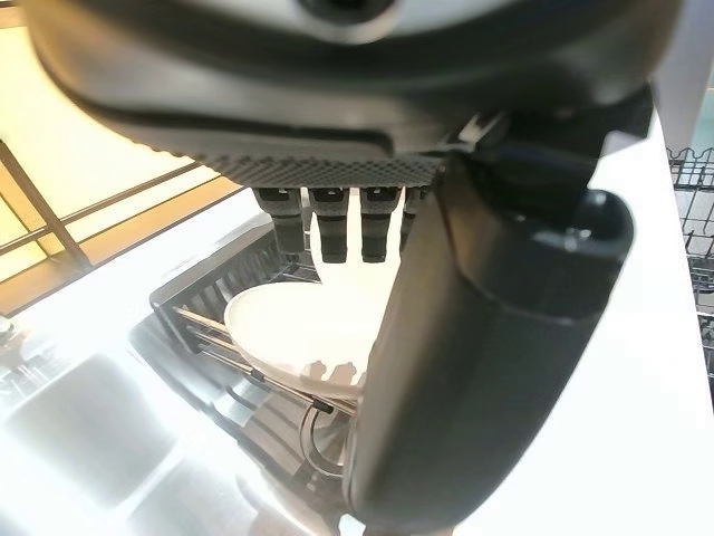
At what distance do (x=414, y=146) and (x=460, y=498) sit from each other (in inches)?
3.22

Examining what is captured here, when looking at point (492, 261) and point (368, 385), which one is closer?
point (492, 261)

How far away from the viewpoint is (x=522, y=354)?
0.062 metres

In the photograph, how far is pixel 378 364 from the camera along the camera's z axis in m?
0.082

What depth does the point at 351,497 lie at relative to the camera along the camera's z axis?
9.6cm

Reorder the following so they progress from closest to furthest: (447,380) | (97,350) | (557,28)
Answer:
(557,28) < (447,380) < (97,350)

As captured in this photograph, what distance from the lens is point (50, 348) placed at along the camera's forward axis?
1.078 ft

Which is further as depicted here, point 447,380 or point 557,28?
point 447,380

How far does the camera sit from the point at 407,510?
0.289ft

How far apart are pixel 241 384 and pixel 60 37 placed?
1.741 feet

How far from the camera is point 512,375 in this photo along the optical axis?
0.065 meters

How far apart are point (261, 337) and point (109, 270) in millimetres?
207

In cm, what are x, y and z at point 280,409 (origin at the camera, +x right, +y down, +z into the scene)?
(-12.9, 17.6, 47.5)

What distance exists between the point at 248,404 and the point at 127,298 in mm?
214

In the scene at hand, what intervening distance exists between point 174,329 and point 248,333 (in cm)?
17.1

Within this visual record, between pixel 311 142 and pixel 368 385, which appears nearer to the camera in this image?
pixel 311 142

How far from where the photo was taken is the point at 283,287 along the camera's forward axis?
374 mm

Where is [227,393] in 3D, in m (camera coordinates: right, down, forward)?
(-0.215, 0.162, 0.503)

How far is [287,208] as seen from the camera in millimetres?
123

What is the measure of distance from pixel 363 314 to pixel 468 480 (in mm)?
272

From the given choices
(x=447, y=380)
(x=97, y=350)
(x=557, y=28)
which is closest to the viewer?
(x=557, y=28)

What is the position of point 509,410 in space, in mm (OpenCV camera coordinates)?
(28, 26, 69)

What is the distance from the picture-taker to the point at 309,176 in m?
0.079
